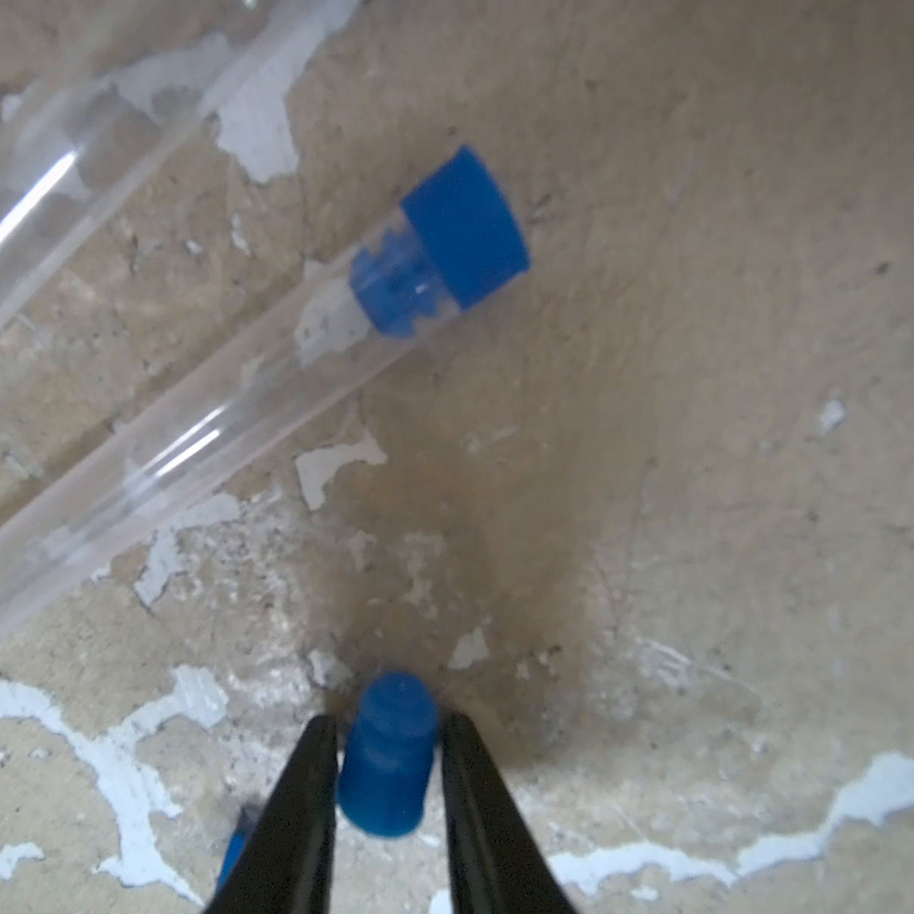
(1) The blue stopper — how wide is it in reality?
Solution: 1.6 cm
(2) depth of the blue stopper
Solution: 8.6 cm
